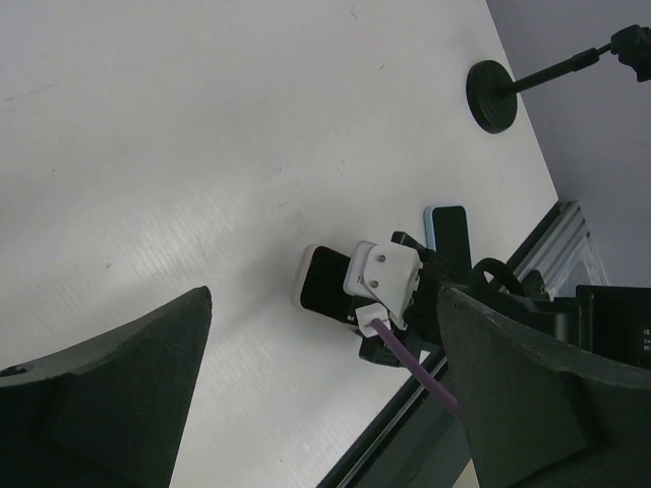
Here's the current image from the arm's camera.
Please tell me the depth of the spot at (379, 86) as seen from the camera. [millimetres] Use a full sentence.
The spot at (379, 86) has a depth from the camera of 497 millimetres.

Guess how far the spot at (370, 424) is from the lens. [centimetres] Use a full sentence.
Looking through the camera, the spot at (370, 424) is about 46.5 centimetres away.

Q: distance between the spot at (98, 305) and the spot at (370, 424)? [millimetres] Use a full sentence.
From the spot at (98, 305) to the spot at (370, 424) it is 320 millimetres.

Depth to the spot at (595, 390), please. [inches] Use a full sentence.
Along the camera's viewing axis, the spot at (595, 390) is 2.4 inches out.

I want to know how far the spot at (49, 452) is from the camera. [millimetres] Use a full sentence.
The spot at (49, 452) appears at a camera distance of 65 millimetres.

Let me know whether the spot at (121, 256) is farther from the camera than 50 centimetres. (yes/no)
No

